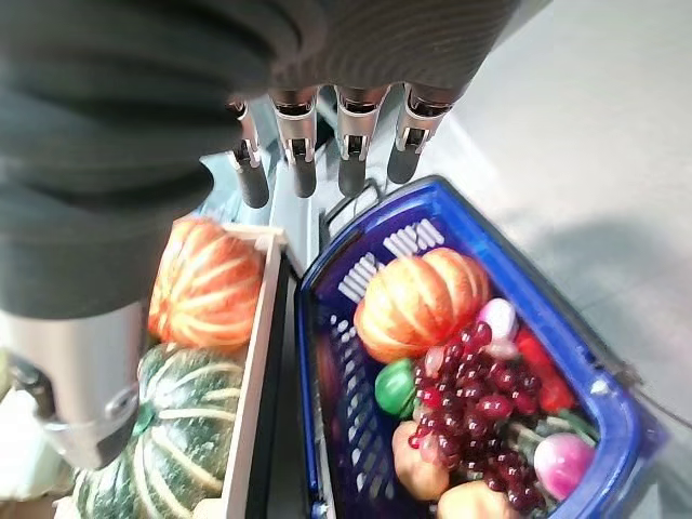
Looking at the spot at pixel column 573, row 243 and the spot at pixel column 269, row 456, the one further back is the spot at pixel column 573, row 243.
The segment joining the spot at pixel column 358, row 280 and the spot at pixel column 223, row 65 has a length of 573 mm.
Along the camera's viewing axis, the spot at pixel column 294, row 146 is 154 mm out.
The estimated depth of the spot at pixel column 407, row 31 from the camera is 67 mm.
